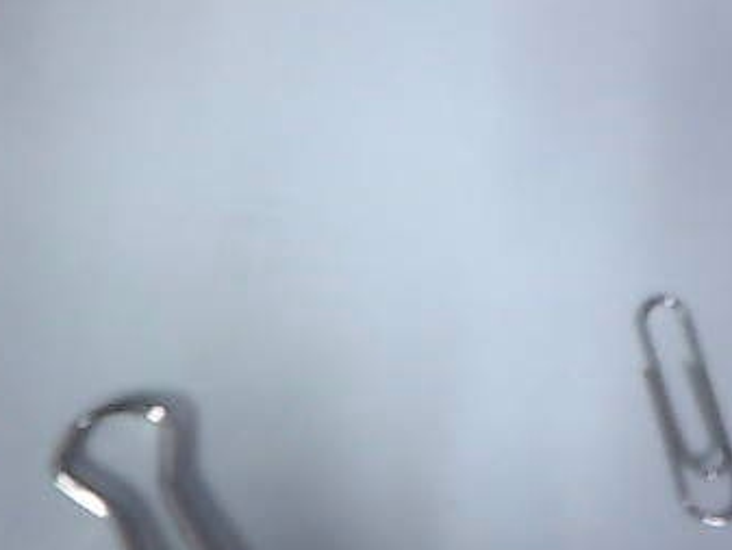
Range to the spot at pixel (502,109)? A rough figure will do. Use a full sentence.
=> Along the camera's viewing axis, the spot at pixel (502,109) is 0.13 m out.
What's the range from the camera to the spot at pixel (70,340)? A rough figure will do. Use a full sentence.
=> Relative to the camera, the spot at pixel (70,340) sits at a depth of 0.11 m.
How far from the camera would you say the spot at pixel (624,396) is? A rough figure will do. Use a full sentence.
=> The photo places the spot at pixel (624,396) at a depth of 0.12 m.
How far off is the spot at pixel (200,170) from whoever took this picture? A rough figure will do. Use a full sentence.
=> The camera sees the spot at pixel (200,170) at a depth of 0.12 m.
